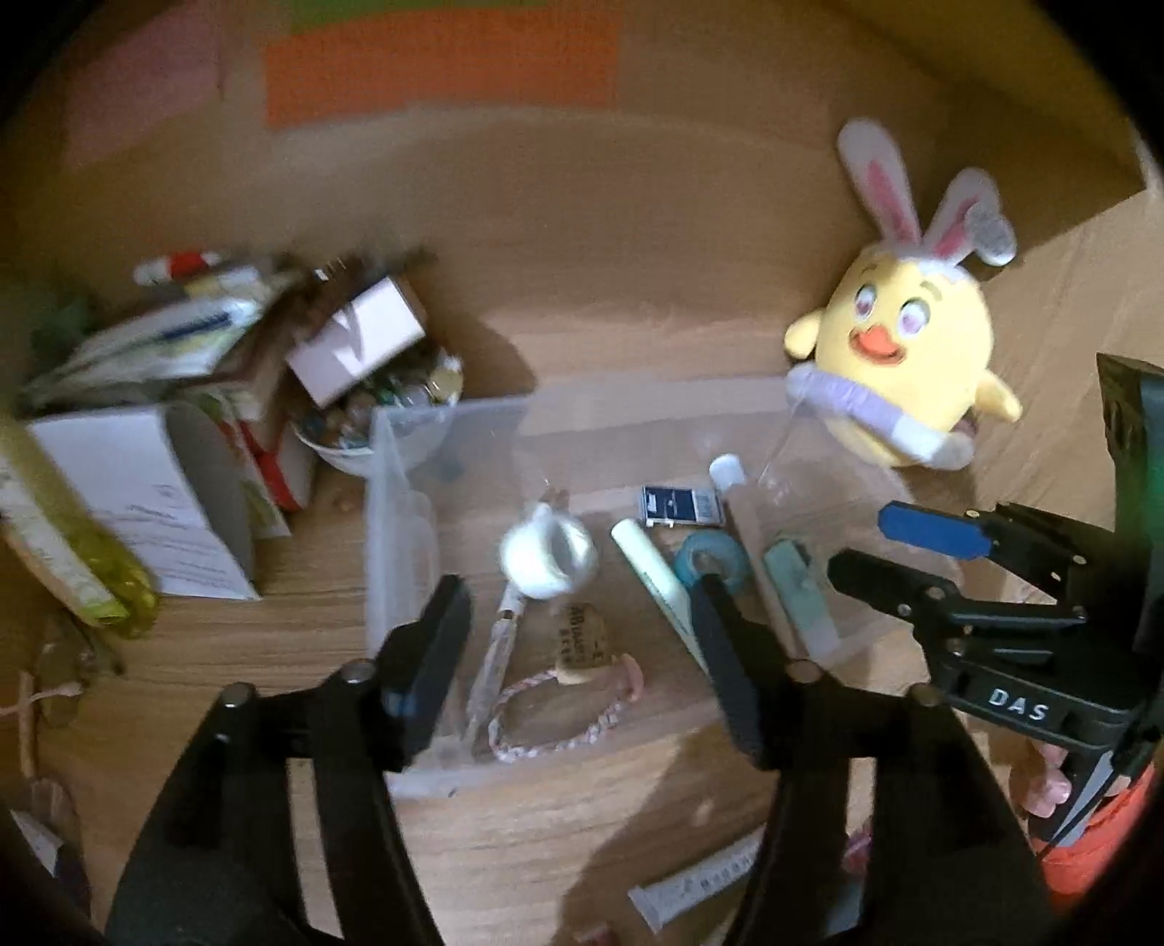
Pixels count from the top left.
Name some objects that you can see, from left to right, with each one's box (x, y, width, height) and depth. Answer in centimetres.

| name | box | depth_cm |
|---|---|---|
| white small box | [287, 277, 139, 131] | 20.2 |
| white bowl | [294, 398, 165, 81] | 21.0 |
| clear plastic bin | [367, 378, 584, 417] | 23.7 |
| braided hair tie | [487, 653, 158, 110] | 16.2 |
| white tube | [610, 519, 98, 155] | 21.2 |
| blue tape roll | [673, 529, 76, 64] | 23.0 |
| teal plastic object | [763, 538, 77, 115] | 20.2 |
| yellow plush toy | [784, 119, 237, 350] | 24.5 |

